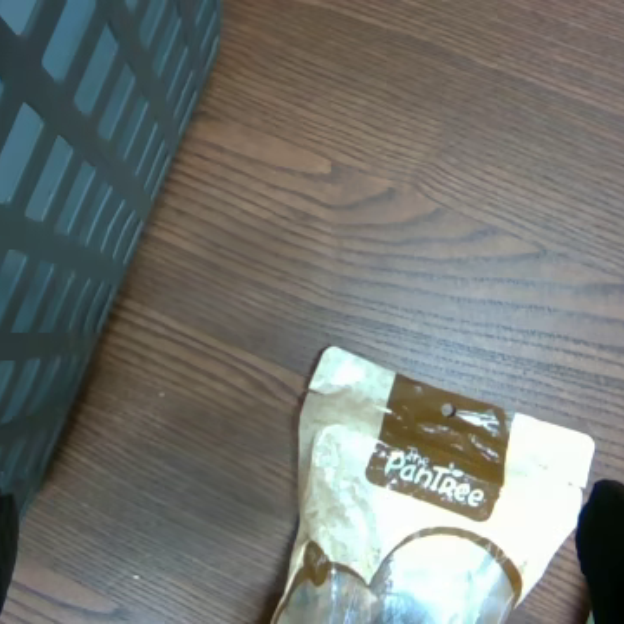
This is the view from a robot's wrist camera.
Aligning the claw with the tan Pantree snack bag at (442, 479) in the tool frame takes 9cm to the right and 14cm down.
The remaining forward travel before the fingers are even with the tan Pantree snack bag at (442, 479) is 16cm.
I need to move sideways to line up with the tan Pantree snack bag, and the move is 9cm to the right.
